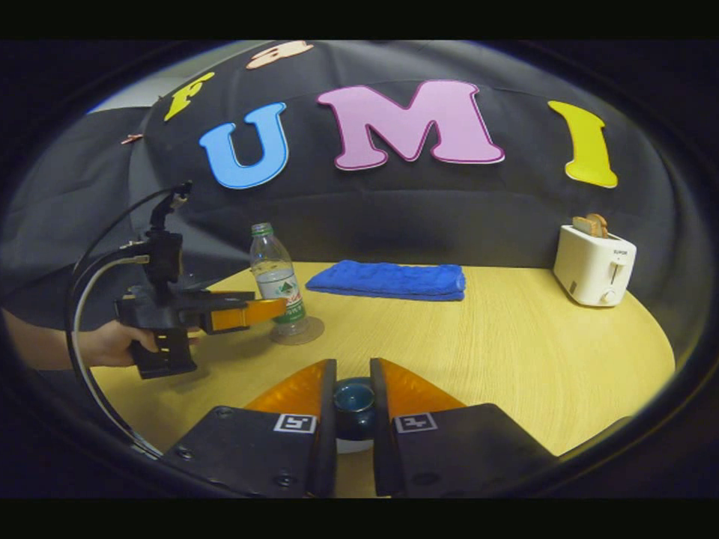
which one is more distant the teacup lid at 354,398 or the folded blue towel at 388,280
Options: the teacup lid | the folded blue towel
the folded blue towel

What's the range from the camera to point 380,256?
Options: 63.2 cm | 125.1 cm
63.2 cm

Estimate the distance between the camera and point 517,249.
Options: 146.7 cm | 84.2 cm | 48.3 cm | 27.7 cm
48.3 cm

What's the depth of point 513,290 in this frame?
Options: 41.6 cm | 25.6 cm
41.6 cm

Find the depth of point 395,240.
Options: 39.6 cm | 58.6 cm
58.6 cm

Point 295,350 is how far from the camera?
Options: 32.6 cm | 15.5 cm
32.6 cm

